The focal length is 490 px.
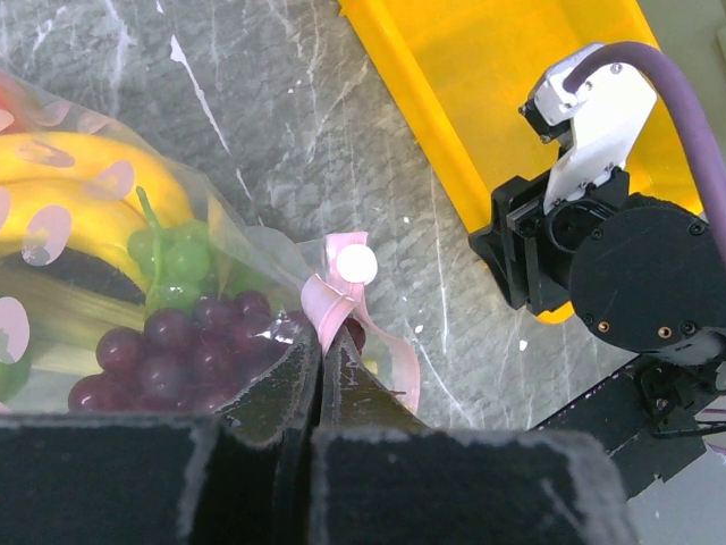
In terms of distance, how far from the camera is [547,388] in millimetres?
463

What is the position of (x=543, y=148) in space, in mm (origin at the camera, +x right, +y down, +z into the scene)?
(175, -120, 478)

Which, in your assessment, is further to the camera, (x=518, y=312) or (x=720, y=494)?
(x=720, y=494)

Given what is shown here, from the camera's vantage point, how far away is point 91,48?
1.173 ft

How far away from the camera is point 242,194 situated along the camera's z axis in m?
0.39

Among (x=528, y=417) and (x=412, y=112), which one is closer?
(x=412, y=112)

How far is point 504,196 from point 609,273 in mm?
102

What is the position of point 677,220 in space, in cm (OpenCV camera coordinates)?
(11.7, -1.9, 18.4)

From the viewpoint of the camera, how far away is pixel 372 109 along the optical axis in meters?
0.43

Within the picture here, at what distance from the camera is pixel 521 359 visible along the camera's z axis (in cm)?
45.6

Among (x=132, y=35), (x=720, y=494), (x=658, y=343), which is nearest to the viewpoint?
(x=658, y=343)

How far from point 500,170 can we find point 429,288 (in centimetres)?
13.4

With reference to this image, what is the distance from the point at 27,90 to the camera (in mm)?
330

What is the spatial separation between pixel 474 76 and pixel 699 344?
1.127 feet

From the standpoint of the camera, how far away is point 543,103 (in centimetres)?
25.1

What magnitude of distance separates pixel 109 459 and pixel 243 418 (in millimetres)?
46

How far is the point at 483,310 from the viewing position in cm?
44.7

